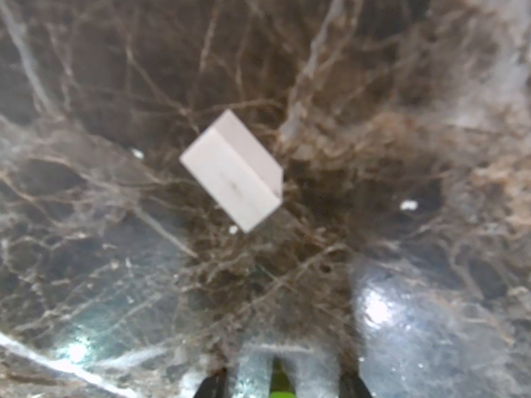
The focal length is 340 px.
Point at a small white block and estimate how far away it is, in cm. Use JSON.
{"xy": [229, 161], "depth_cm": 5.3}
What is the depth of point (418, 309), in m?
0.084
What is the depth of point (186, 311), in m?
0.087
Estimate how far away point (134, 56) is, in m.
0.064
